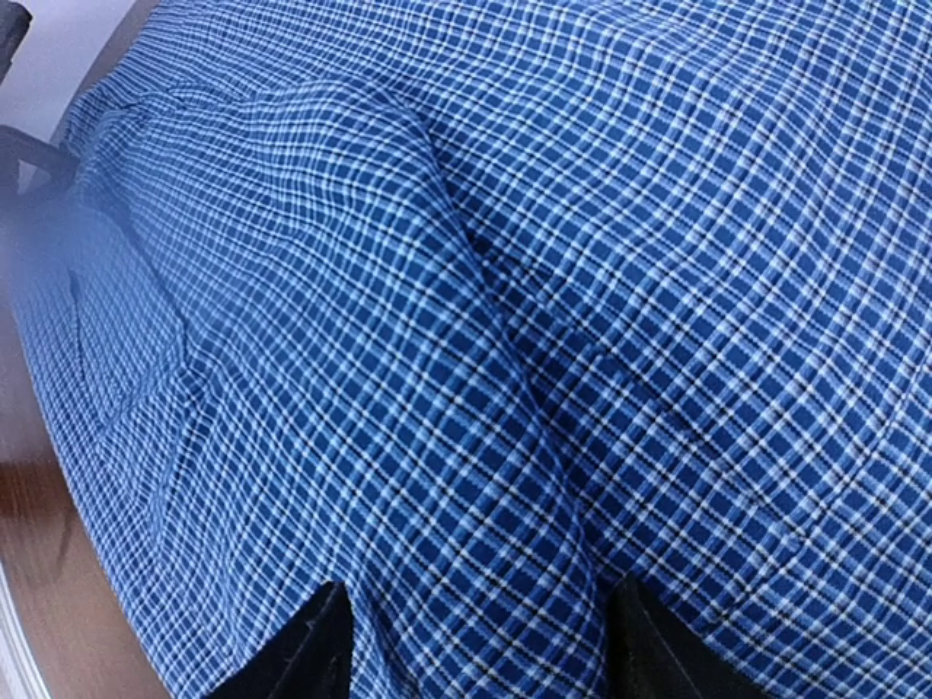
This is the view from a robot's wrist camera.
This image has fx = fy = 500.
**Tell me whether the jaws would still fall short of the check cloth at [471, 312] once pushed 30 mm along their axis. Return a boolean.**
True

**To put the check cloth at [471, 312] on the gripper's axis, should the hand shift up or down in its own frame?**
Up

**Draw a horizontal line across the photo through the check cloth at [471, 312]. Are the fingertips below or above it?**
Below

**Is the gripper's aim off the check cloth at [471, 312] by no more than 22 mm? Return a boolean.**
False

